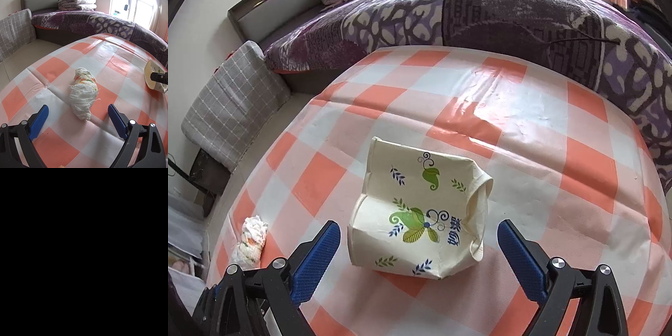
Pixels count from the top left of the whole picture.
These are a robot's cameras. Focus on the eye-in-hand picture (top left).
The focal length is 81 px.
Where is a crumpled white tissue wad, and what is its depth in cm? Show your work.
Pixel: (83, 94)
Edges: (70, 91), (96, 97)
Size in pixels = sqrt((96 - 70)^2 + (97 - 91)^2) = 27 px
Actual size: about 3.6 cm
Distance from the camera = focal length * actual size / size in pixels = 81 * 3.6 / 27 = 10.8 cm
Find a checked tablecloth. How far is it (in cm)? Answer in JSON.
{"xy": [56, 70], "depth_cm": 16.1}
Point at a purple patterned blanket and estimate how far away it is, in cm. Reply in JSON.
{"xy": [93, 21], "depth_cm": 38.9}
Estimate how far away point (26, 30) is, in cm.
71.6
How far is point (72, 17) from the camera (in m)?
0.446
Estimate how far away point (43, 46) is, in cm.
77.8
